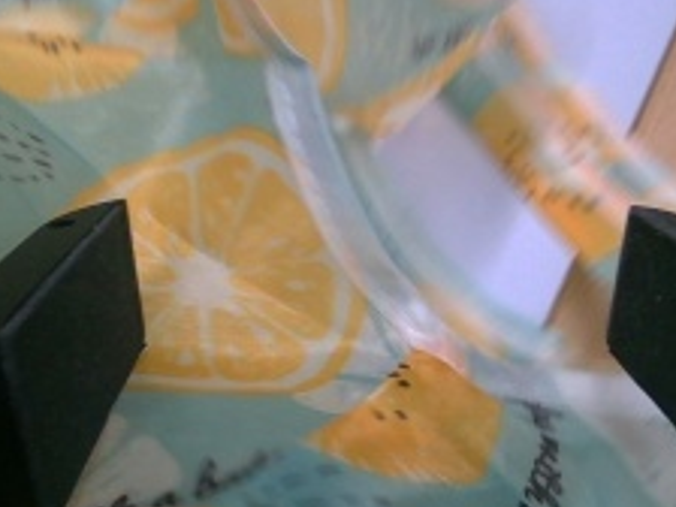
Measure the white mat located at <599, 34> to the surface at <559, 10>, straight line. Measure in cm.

about 1.4 centimeters

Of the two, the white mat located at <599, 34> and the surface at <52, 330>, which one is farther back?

the white mat located at <599, 34>

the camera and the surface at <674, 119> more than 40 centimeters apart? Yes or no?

no

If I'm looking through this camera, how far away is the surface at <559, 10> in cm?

about 20.1 centimeters

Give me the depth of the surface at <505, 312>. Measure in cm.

about 15.6 centimeters

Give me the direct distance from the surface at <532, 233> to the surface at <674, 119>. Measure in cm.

about 6.7 centimeters

